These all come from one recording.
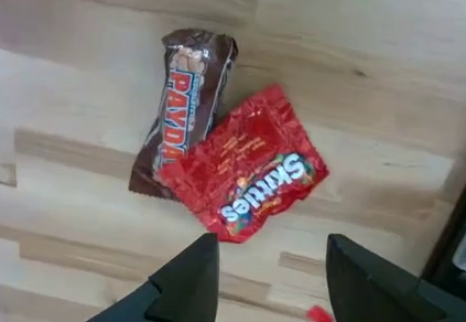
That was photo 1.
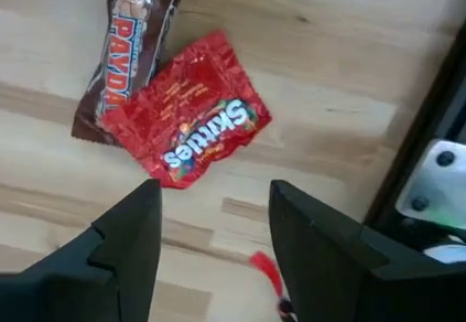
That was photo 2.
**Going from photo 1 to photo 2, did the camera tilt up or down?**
down

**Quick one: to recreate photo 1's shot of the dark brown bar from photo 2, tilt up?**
yes

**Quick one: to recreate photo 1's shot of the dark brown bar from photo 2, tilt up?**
yes

